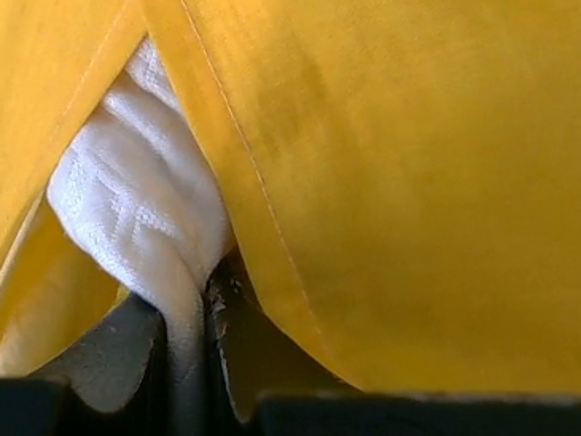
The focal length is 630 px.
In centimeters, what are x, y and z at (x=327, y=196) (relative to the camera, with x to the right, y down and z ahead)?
(0.8, -0.5, 14.6)

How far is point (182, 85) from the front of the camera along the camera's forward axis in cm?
13.4

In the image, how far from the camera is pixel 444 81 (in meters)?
0.151

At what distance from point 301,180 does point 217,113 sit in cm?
2.5

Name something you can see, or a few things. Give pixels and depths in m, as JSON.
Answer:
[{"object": "white quilted pillow", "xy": [136, 194], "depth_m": 0.115}, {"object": "pillowcase hem", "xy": [416, 26], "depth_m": 0.151}]

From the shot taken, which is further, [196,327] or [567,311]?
[567,311]

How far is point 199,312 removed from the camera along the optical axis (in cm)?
10.4

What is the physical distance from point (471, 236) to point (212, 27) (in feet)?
0.254

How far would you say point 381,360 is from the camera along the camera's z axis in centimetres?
14.8

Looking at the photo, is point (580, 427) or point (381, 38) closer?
point (580, 427)

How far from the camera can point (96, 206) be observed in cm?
11.3

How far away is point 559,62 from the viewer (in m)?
0.148

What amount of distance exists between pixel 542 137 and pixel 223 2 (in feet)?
0.261

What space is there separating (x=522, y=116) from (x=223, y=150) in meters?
0.070

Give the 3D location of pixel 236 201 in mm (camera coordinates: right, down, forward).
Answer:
(-12, -4, 133)

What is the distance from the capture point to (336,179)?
0.147 metres

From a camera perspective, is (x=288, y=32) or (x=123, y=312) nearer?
(x=123, y=312)

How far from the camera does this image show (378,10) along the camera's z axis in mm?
151
